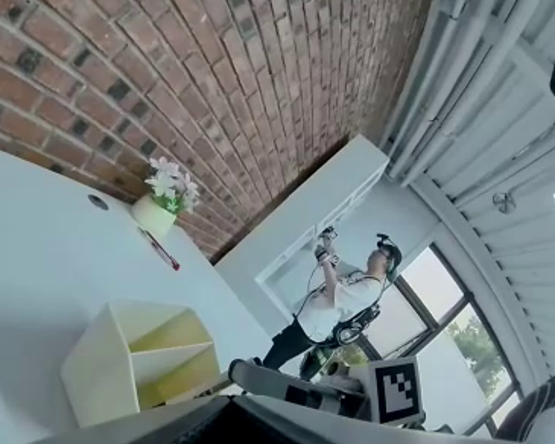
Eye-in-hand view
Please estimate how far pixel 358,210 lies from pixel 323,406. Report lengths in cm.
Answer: Roughly 269.6cm.
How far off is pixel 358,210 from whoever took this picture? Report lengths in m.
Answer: Looks like 2.685m.
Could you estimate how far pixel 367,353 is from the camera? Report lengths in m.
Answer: Depth: 2.528m.
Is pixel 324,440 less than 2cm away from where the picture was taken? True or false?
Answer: false
